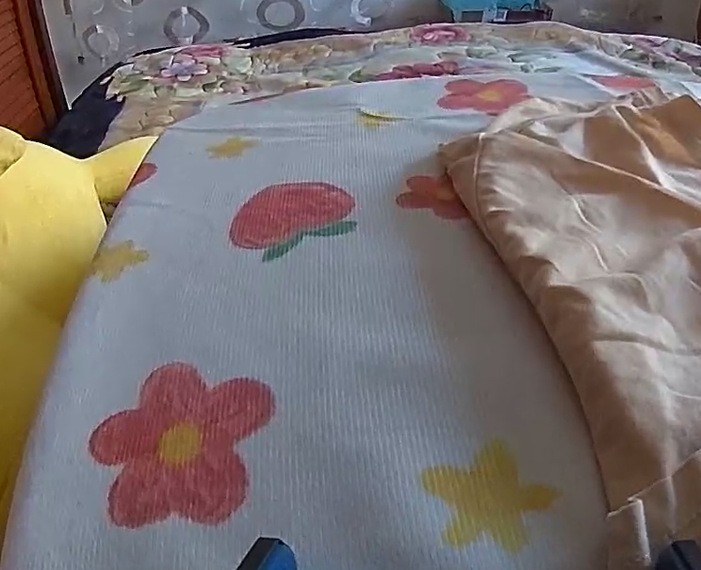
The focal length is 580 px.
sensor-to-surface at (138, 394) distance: 16 cm.
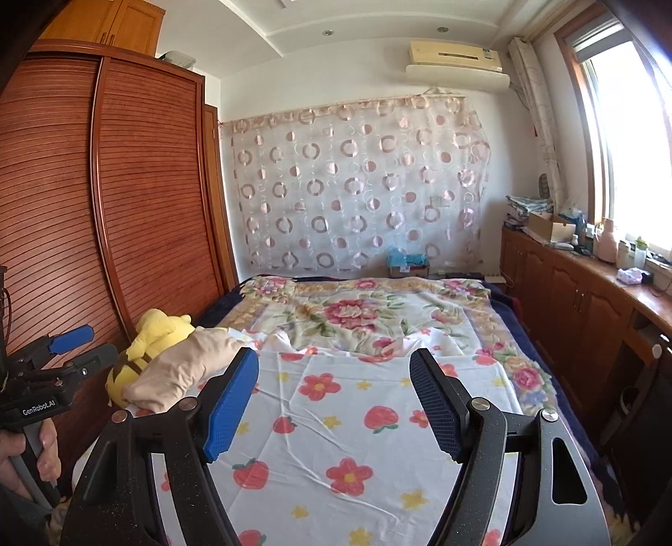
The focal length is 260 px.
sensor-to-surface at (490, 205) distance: 176 cm.
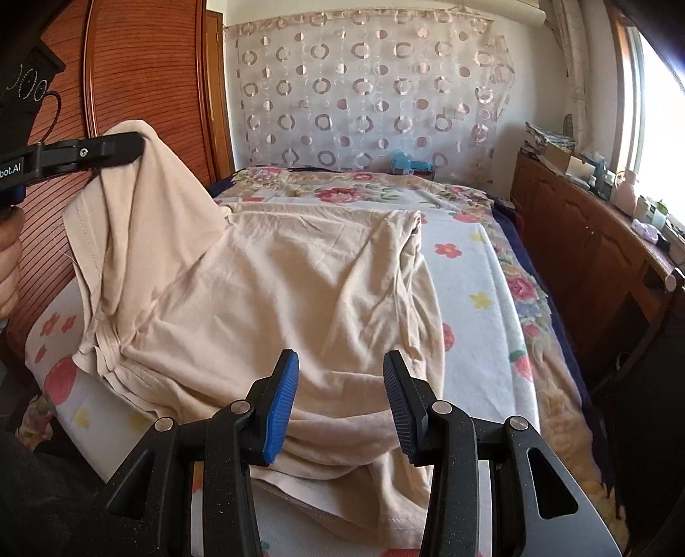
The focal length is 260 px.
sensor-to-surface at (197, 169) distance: 113 cm.
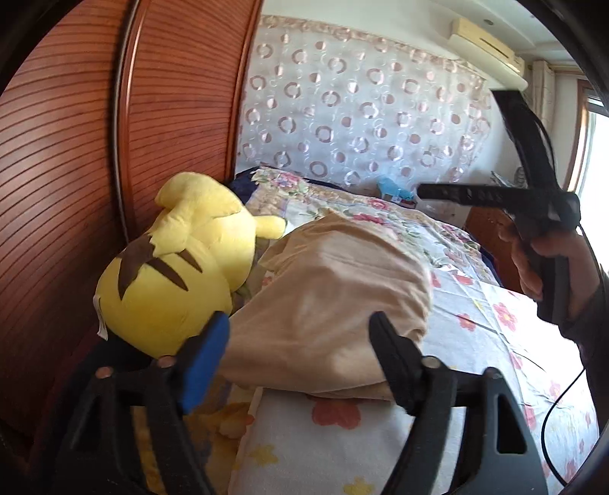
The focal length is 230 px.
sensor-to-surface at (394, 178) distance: 182 cm.
